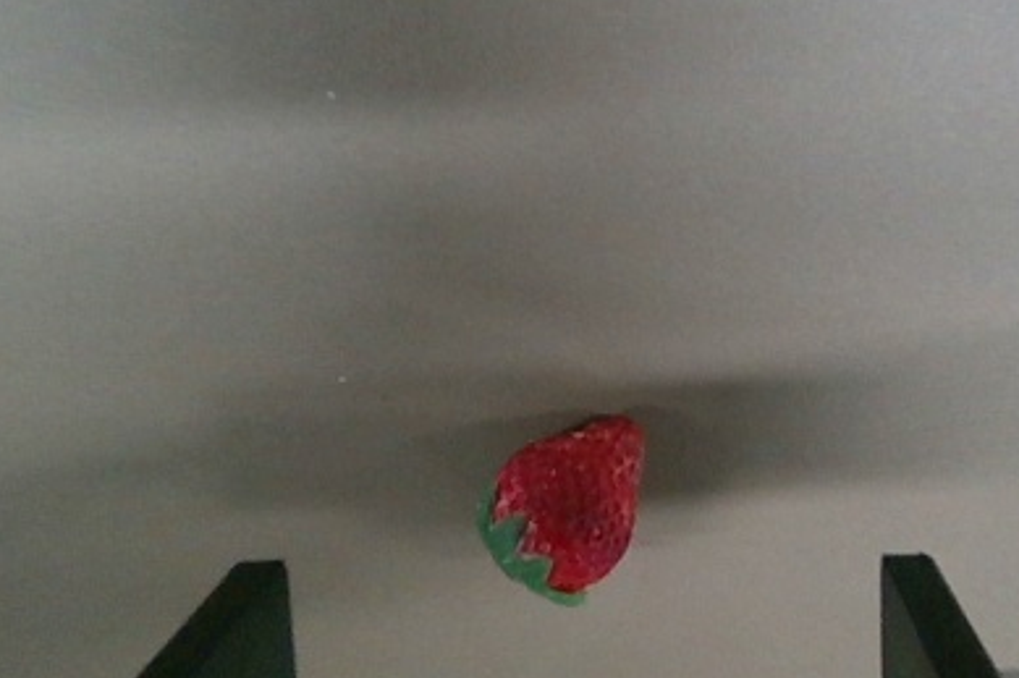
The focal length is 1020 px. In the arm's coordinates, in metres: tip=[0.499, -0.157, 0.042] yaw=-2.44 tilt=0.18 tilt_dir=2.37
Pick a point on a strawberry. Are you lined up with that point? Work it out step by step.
Strawberry: pixel (559, 511)
Spot straight below the gripper: (597, 414)
Offset right in the picture ≈ -0.007 m
Offset up in the picture ≈ -0.013 m
Picture right, in the arm's axes = (cos(yaw), sin(yaw)) = (cos(-2.44), sin(-2.44)) = (-0.764, -0.645)
Picture up, in the arm's axes = (-sin(yaw), cos(yaw)) = (0.645, -0.764)
Move = offset right × picture right + offset up × picture up = -0.007 × (-0.764, -0.645) + (-0.013) × (0.645, -0.764) = (-0.003, 0.014) m
New position = tip + move = (0.499, -0.157) + (-0.003, 0.014) = (0.496, -0.143) m
Length of the move = √((-0.003)² + 0.014²) = 0.014 m
Lined up (within 0.02 m)? 0.014 < 0.02, so yes
